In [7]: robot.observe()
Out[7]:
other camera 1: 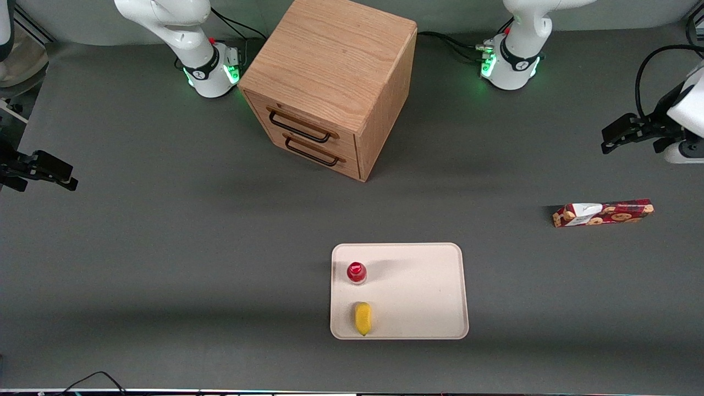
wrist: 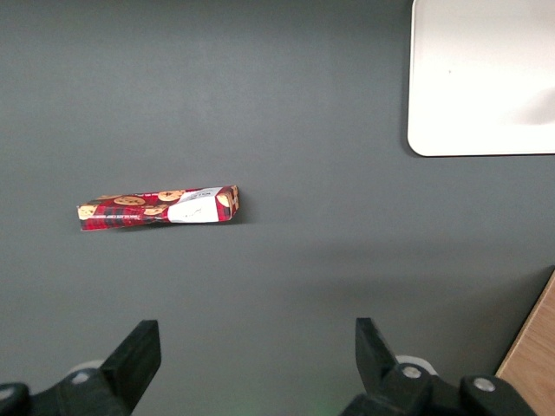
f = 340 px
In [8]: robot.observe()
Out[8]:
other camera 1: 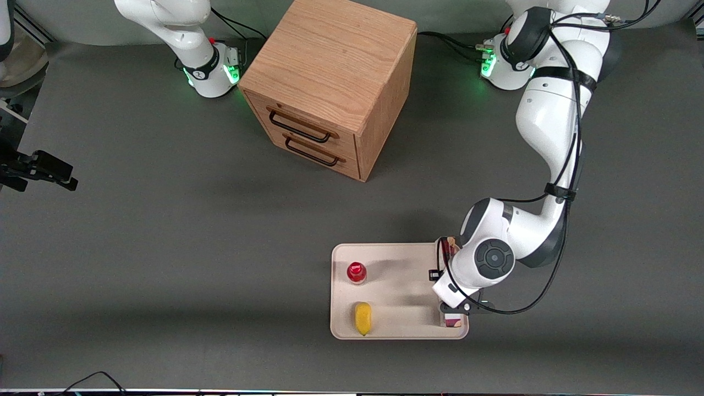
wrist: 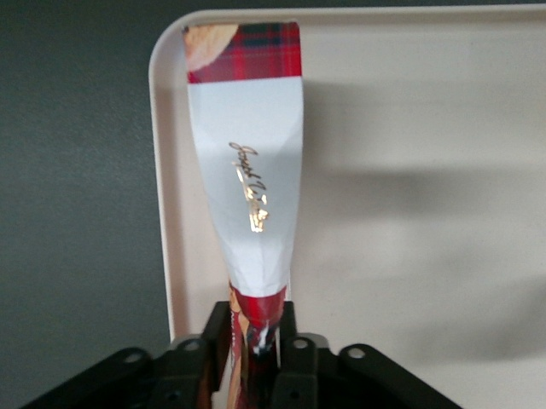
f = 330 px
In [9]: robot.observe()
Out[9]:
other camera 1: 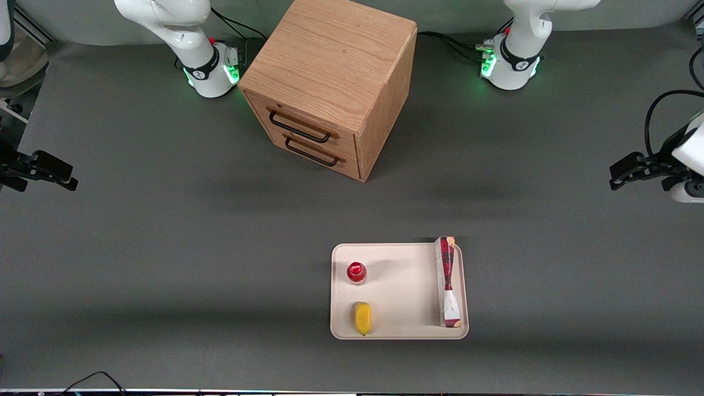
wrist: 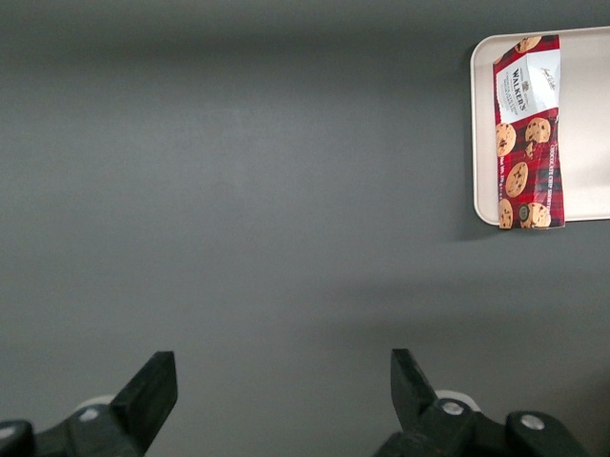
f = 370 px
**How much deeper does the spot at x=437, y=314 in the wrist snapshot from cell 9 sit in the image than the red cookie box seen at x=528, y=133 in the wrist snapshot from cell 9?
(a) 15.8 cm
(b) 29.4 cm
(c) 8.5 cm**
c

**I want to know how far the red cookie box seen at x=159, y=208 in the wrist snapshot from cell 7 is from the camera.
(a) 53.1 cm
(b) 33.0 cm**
a

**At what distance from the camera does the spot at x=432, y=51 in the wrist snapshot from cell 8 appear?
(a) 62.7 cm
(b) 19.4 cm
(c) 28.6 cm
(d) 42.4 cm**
b

